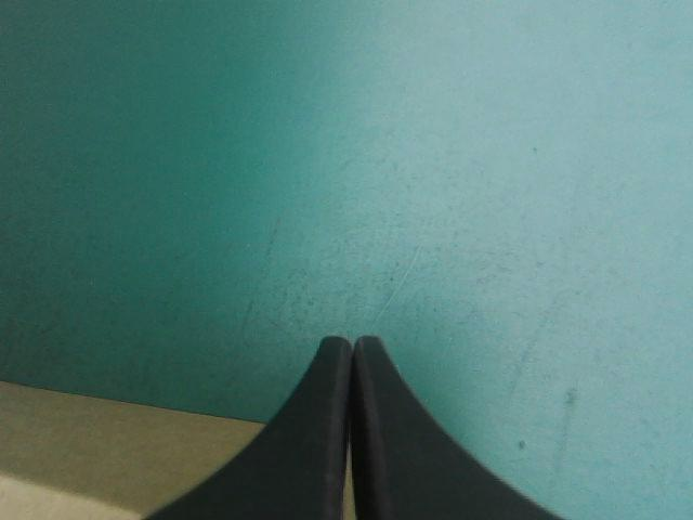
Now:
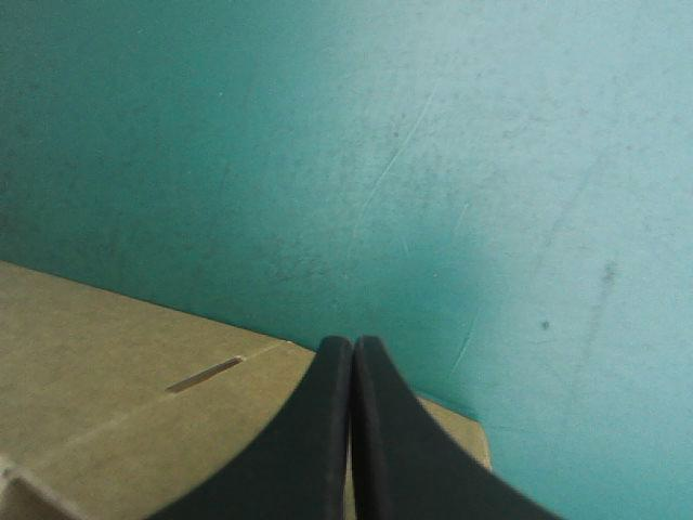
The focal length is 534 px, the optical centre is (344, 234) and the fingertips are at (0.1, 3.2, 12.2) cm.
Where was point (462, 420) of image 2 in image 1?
out of view
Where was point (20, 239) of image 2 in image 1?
[63, 370]
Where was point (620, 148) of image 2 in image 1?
[571, 293]
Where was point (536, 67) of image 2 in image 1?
[501, 228]
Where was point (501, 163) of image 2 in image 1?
[477, 303]
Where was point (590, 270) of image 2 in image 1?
[555, 395]
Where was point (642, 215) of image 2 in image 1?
[593, 347]
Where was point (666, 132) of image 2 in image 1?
[605, 281]
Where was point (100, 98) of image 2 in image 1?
[146, 247]
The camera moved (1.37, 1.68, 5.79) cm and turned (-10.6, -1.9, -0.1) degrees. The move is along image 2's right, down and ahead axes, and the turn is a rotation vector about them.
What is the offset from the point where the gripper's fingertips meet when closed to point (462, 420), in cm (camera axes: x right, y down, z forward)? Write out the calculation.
Same point in image 1: out of view, so can't triangulate
Estimated depth ~ 25.9 cm
Right of the camera = (x - centre x) * depth / focal length = (462 - 344) * 25.9 / 534 = 5.7 cm
Down from the camera = (y - centre y) * depth / focal length = (420 - 234) * 25.9 / 534 = 9.0 cm
Offset = (right, down, depth) - fingertips = (5.7, 9.0, 25.9) - (0.1, 3.2, 12.2) = (5.6, 5.8, 13.7) cm
Between the fingers? no
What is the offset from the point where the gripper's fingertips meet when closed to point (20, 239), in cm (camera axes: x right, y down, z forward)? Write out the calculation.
Same point in image 1: (63, 370)
Lens distortion: small
With the camera's turn undone = (63, 370) rotated by (10.6, 1.9, 0.1) degrees = (93, 267)
Parallax in x = 93 - 20 = 73 px
Pixels from centre = 93 - 344 = -251 px
Depth = (focal length * move right - pixels from centre * move ahead) / parallax = (534 * 1.37 - (-251) * 5.79) / 73 = (731.58 - (-1453.29)) / 73 = 2184.87 / 73 = 29.9 cm
Right of the camera = (x - centre x) * depth / focal length = (20 - 344) * 29.9 / 534 = -18.1 cm
Down from the camera = (y - centre y) * depth / focal length = (239 - 234) * 29.9 / 534 = 0.3 cm
Offset = (right, down, depth) - fingertips = (-18.1, 0.3, 29.9) - (0.1, 3.2, 12.2) = (-18.2, -2.9, 17.7) cm
Between the fingers? no
